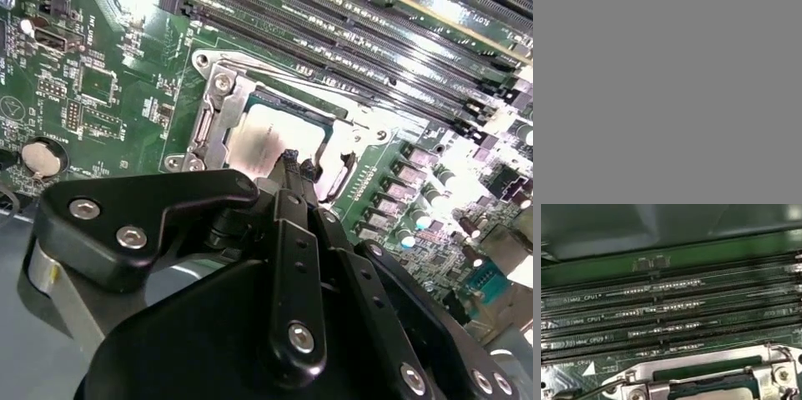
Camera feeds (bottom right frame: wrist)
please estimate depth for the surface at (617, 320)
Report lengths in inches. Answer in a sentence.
The distance from the camera to the surface at (617, 320) is 7.1 inches.

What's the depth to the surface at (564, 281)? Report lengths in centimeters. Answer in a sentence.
Along the camera's viewing axis, the surface at (564, 281) is 17.9 centimeters out.

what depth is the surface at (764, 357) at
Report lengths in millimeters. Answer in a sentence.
The estimated depth of the surface at (764, 357) from the camera is 180 millimeters.

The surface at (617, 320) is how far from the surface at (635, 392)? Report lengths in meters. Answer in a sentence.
The real-world distance between the surface at (635, 392) and the surface at (617, 320) is approximately 0.035 meters.

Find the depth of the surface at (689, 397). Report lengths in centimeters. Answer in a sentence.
The surface at (689, 397) lies at roughly 17.5 centimeters from the camera.

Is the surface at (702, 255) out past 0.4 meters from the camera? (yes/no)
no

